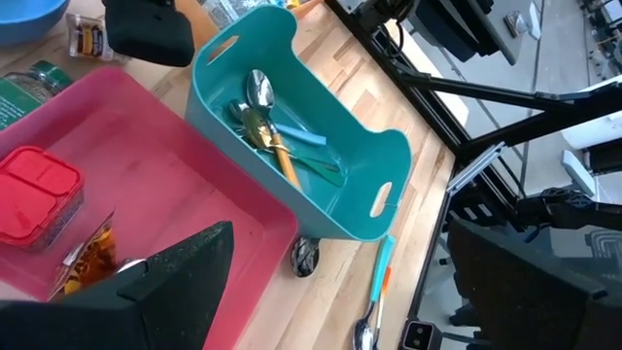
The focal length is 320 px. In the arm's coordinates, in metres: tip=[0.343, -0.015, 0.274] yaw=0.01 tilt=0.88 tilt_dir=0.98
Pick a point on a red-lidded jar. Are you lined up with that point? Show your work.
Red-lidded jar: at (34, 195)
Going straight down, the gripper lands at: (172, 270)
Offset right in the image ≈ -0.115 m
Offset up in the image ≈ 0.044 m
Image right, in the arm's axes = (cos(yaw), sin(yaw)) = (cos(0.01), sin(0.01)) = (1.000, 0.010)
Image up, in the arm's axes = (-sin(yaw), cos(yaw)) = (-0.010, 1.000)
Move = offset right × image right + offset up × image up = -0.115 × (1.000, 0.010) + 0.044 × (-0.010, 1.000) = (-0.115, 0.043) m
New position = tip + move = (0.343, -0.015) + (-0.115, 0.043) = (0.228, 0.028) m
Distance to move = √((-0.115)² + 0.043²) = 0.123 m
Lined up (within 0.02 m)? 0.123 ≥ 0.02, so no
